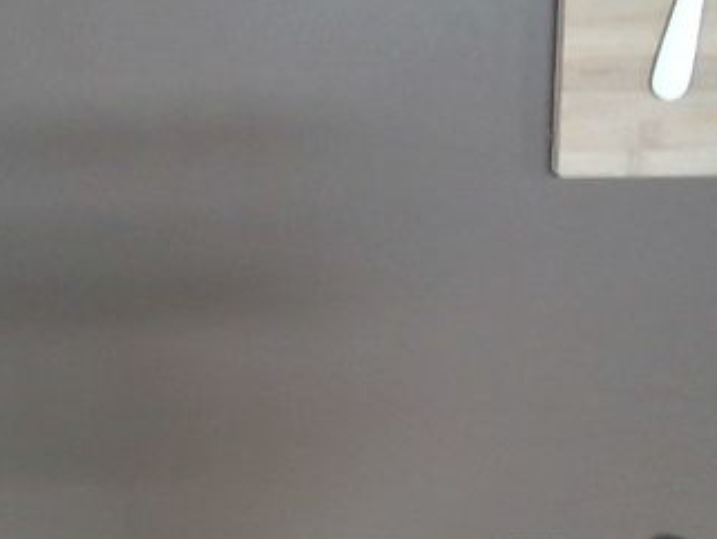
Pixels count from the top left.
### Give the depth of the point at (81, 323) relative to the camera.
580 millimetres

### Camera distance of the point at (546, 25)?
535 millimetres

### How much distance separates the camera from the point at (202, 276)?
572 millimetres

### Find the distance between the point at (530, 291) and the camera.
581 millimetres

### What's the depth of the point at (320, 88) in this frame?
541 millimetres

### Find out if the point at (532, 97) is farther than 1000 millimetres from the camera
Reply YES or NO.
NO

